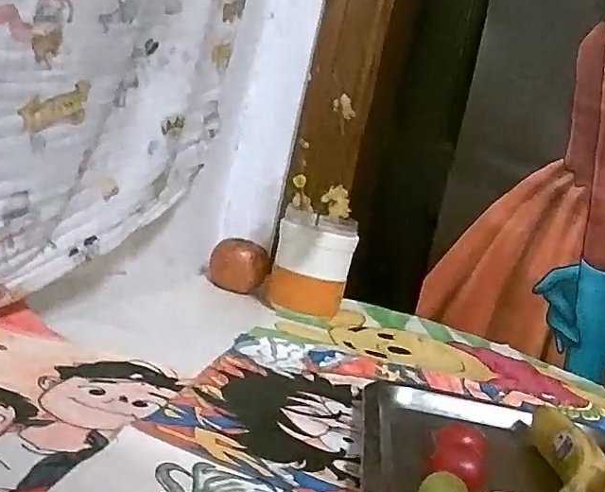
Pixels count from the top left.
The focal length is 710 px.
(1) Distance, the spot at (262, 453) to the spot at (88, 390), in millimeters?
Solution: I'd say 115 mm.
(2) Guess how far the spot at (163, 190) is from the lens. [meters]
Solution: Somewhere near 0.610 m.
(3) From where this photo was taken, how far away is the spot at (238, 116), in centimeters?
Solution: Approximately 82.8 cm.
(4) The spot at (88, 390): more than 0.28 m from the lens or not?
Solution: Yes.
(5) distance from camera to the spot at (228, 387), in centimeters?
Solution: It's about 45.8 cm away.
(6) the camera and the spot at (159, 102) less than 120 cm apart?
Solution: Yes.
